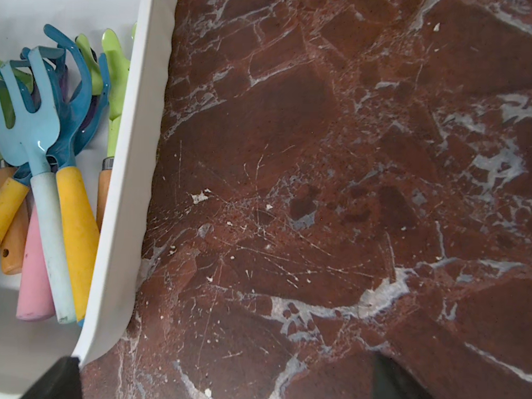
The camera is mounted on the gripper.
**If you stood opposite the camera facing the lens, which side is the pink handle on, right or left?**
Right

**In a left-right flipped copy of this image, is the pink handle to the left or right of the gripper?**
Right

